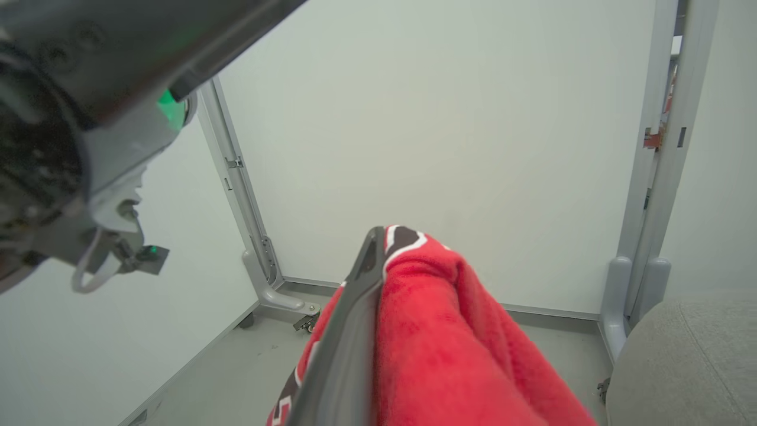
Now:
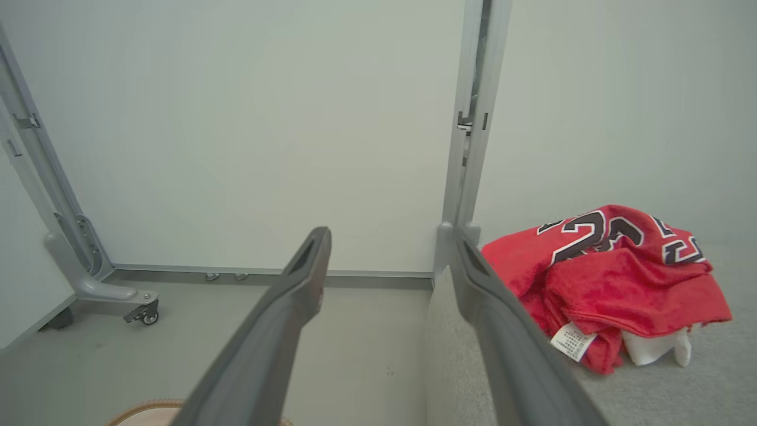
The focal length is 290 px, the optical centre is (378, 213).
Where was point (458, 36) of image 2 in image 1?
[644, 45]
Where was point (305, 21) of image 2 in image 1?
[465, 56]
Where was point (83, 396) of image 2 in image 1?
[264, 390]
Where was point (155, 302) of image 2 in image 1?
[318, 314]
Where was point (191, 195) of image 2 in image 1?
[350, 221]
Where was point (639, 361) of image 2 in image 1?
out of view
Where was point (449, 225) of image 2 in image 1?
[627, 260]
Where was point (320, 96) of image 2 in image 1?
[477, 125]
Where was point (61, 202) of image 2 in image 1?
[253, 225]
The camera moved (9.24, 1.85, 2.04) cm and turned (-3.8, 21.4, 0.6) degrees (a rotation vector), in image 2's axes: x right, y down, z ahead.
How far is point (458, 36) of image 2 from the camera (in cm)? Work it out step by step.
In image 1: (644, 45)
Lens distortion: too large to triangulate
Depth by eye: about 54.3 cm
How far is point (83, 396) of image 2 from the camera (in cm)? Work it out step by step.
In image 1: (264, 390)
Lens distortion: too large to triangulate
Depth by eye: about 55.3 cm
